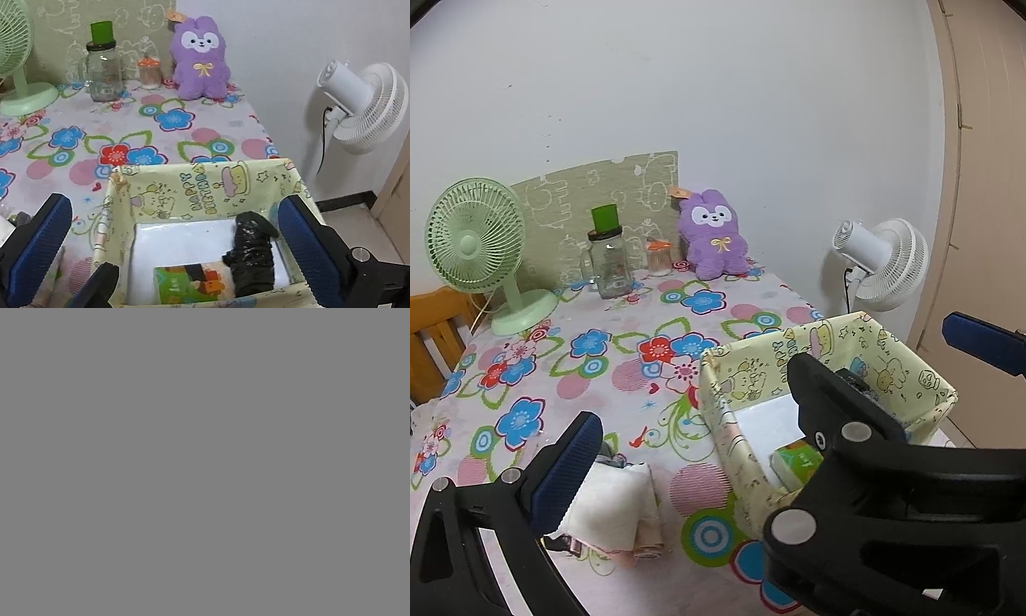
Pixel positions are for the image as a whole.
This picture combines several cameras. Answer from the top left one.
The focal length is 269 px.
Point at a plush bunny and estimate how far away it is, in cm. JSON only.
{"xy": [198, 58], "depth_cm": 60.9}
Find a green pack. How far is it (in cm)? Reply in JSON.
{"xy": [176, 286], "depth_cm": 21.5}
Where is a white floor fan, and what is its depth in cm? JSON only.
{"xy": [364, 103], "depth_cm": 59.8}
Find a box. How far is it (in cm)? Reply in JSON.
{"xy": [211, 186], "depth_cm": 28.2}
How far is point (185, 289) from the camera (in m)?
0.21
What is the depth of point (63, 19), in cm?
65.4
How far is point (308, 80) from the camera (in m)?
0.78
